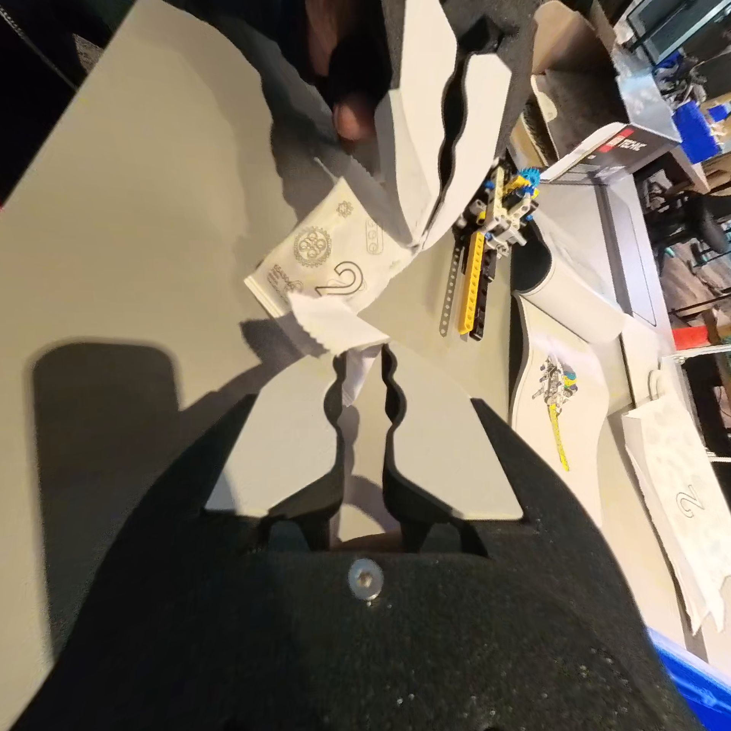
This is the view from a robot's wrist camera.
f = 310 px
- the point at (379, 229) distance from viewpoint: 14 cm
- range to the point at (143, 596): 5 cm
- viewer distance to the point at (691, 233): 291 cm
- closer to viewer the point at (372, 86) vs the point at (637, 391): the point at (372, 86)
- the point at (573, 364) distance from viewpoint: 30 cm
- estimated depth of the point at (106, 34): 18 cm
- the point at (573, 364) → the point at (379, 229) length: 25 cm
